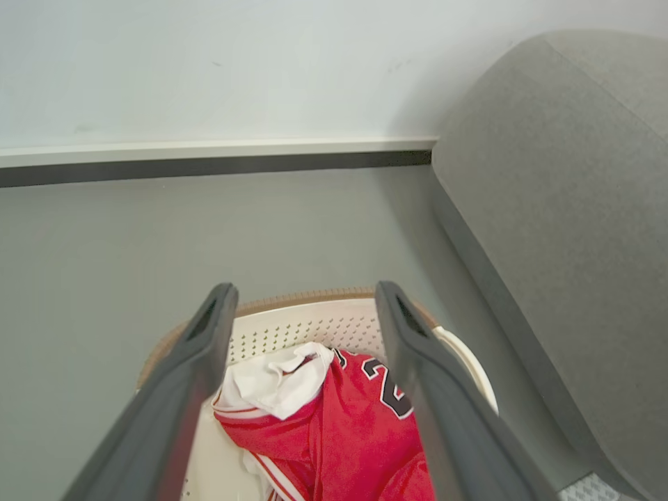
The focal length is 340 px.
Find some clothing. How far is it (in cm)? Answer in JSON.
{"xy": [337, 453], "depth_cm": 31.3}
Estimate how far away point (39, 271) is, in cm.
45.0
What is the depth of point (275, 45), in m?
0.452
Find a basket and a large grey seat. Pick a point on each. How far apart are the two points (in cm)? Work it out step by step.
Basket: at (328, 317), depth ≈ 35.8 cm
Large grey seat: at (588, 155), depth ≈ 32.9 cm
Gap across the image ≈ 30.7 cm
Depth gap = 35.8 - 32.9 = 2.9 cm
Straight-line distance = √(gap across the image² + depth gap²) = √(30.7² + 2.9²) = 30.8 cm
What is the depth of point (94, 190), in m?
0.540
